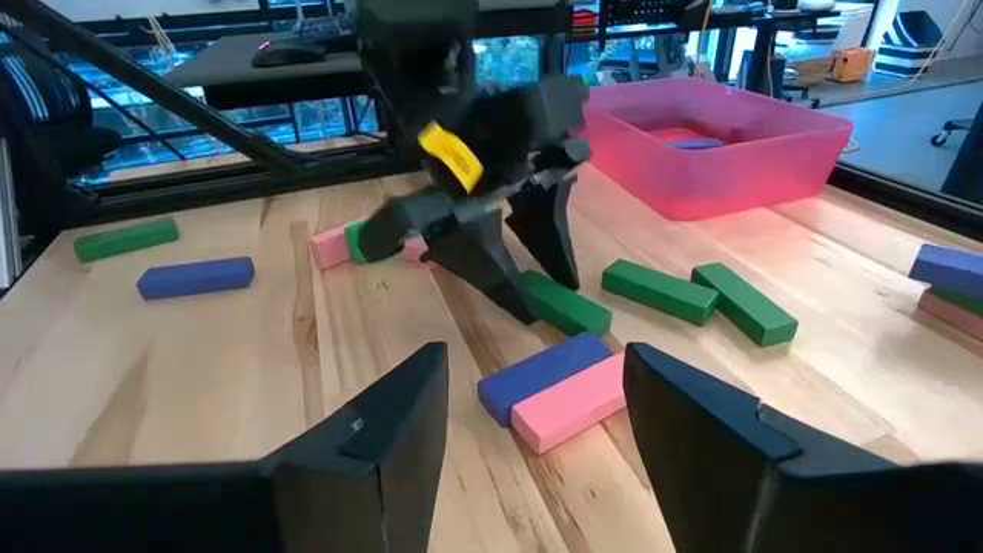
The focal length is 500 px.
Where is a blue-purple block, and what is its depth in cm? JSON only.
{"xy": [946, 268], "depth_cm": 28.5}
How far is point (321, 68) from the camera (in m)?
0.852
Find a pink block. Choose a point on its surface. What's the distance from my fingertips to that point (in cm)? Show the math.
Where the fingertips would meet: pixel (551, 362), depth ≈ 10.9 cm
Pink block: pixel (578, 401), depth ≈ 24.9 cm
Forward = object depth - fingertip depth = 24.9 - 10.9 = 14.0 cm
Right of the fingertips ≈ 2.7 cm
Down from the fingertips ≈ 4.4 cm
Total distance = sqrt(forward^2 + right^2 + down^2) = sqrt(14.0^2 + 2.7^2 + 4.4^2) = 14.9 cm
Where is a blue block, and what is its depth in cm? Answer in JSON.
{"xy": [516, 383], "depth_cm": 26.1}
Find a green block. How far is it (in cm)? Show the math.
Location: (745, 306)
Edge pixels: (694, 268), (787, 340)
Apparent size = sqrt((787 - 694)^2 + (340 - 268)^2) = 118 px
Actual size ≈ 7.5 cm
Distance from the camera = focal length * actual size / apparent size = 500 * 7.5 / 118 = 31.8 cm
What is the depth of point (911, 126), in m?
3.087
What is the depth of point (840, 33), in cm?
353.9
